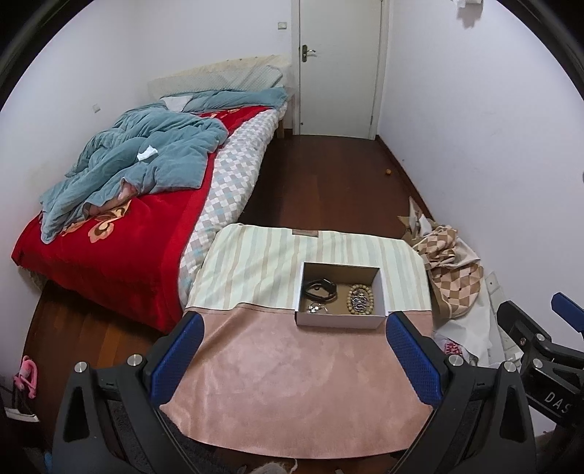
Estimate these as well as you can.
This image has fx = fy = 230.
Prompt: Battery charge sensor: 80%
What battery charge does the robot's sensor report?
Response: The sensor reports a battery charge of 80%.

Prompt: Can you see whether the table @ 292,382 or the spot at 326,139 is farther from the camera?
Response: the spot at 326,139

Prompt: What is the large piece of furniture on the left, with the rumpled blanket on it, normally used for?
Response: Sleeping on

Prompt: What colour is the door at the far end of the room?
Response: White

Prompt: Depth reading at the spot at 280,104, in inches?
Response: 61.0 in

Prompt: What's the difference between how far the spot at 328,115 is and how far the spot at 188,193 is from the camera, in inches?
Response: 54.3 in

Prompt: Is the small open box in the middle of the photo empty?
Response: No, there are items inside the box.

